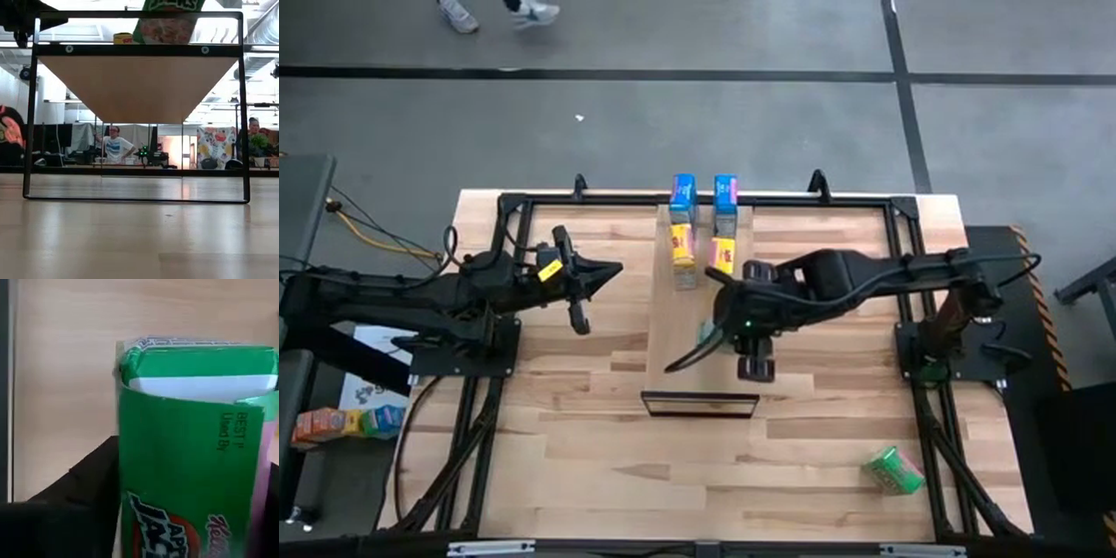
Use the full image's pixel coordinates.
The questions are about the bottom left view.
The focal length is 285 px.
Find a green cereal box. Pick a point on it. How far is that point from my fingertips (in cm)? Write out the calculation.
Where the fingertips would meet: pixel (172, 447), depth: about 10.9 cm
Green cereal box: pixel (197, 452), depth: about 6.2 cm
Forward = object depth - fingertip depth = 6.2 - 10.9 = -4.7 cm
Right of the fingertips: about 0.1 cm
Down from the fingertips: about -0.7 cm
Total distance = sqrt(forward^2 + right^2 + down^2) = sqrt((-4.7)^2 + 0.1^2 + (-0.7)^2) = 4.8 cm
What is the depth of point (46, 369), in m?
0.212
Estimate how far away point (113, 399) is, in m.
0.215
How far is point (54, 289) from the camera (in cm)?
21.9
